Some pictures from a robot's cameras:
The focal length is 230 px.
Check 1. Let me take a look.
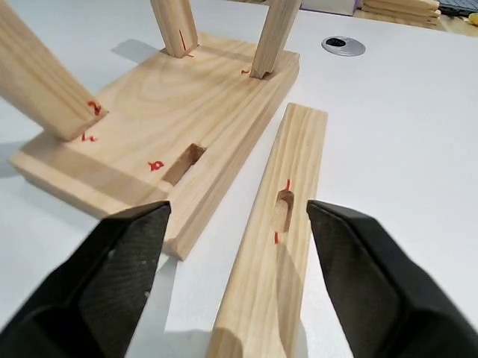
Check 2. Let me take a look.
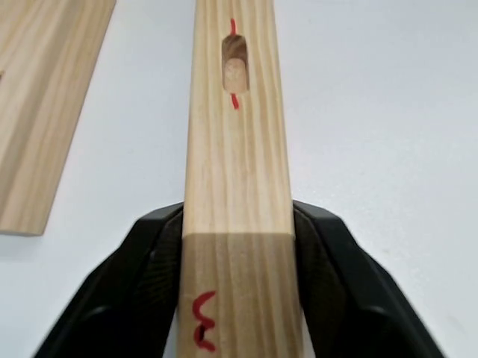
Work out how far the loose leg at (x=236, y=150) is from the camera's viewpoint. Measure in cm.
9.0
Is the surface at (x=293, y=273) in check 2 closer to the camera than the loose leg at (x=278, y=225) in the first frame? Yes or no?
Yes
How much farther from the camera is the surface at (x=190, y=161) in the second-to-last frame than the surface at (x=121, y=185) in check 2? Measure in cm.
5.5
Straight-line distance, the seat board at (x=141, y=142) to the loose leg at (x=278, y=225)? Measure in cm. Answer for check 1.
11.3
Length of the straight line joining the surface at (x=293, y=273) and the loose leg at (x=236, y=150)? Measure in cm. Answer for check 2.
5.0
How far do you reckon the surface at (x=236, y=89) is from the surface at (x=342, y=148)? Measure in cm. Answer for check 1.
10.7
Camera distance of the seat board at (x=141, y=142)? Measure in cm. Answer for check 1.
16.3
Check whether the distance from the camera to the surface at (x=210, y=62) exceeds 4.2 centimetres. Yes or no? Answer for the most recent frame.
Yes
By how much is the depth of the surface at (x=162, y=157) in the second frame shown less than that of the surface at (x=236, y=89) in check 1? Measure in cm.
8.9
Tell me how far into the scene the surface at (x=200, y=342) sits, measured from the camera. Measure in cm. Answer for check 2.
6.9
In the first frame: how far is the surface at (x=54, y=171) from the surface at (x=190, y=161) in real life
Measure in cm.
8.7
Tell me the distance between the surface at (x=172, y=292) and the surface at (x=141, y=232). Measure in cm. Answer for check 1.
7.1
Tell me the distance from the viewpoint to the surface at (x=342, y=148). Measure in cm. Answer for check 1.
20.0
